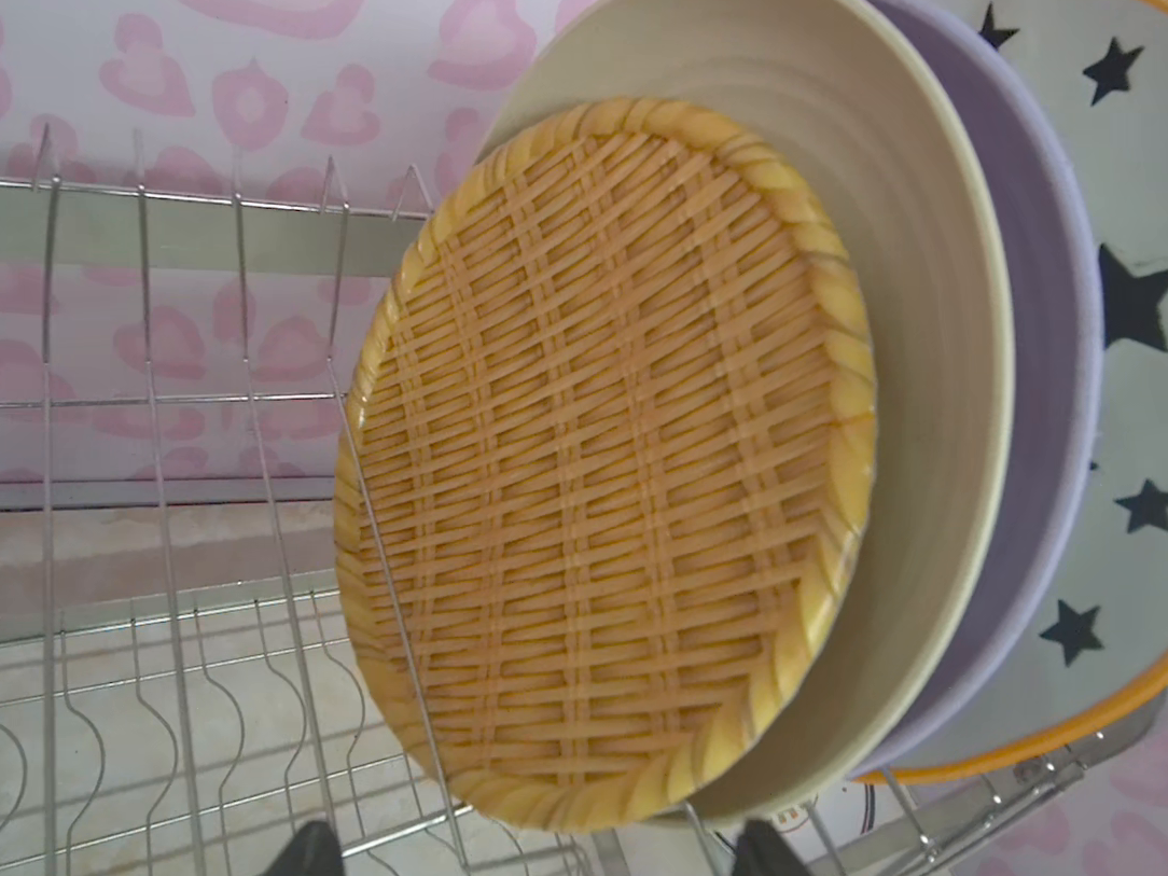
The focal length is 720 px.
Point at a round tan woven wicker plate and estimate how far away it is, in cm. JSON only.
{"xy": [611, 438], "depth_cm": 19.1}
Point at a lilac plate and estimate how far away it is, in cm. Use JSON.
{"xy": [1050, 249], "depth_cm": 12.7}
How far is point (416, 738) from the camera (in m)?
0.202
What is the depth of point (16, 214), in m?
0.221
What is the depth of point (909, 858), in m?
0.193
